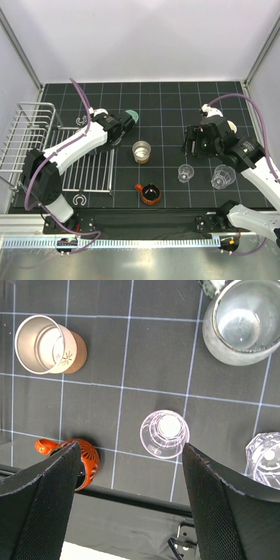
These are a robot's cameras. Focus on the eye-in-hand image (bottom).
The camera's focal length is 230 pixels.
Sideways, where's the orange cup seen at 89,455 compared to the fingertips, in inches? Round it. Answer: left 3 in
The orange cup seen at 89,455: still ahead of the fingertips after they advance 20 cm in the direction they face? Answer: no
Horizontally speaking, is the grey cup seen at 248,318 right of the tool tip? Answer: yes
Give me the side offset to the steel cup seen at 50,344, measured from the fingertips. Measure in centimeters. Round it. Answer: left 14 cm
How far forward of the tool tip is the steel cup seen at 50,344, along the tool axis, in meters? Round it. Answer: approx. 0.25 m
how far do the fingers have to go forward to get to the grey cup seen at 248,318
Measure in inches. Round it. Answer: approx. 9 in
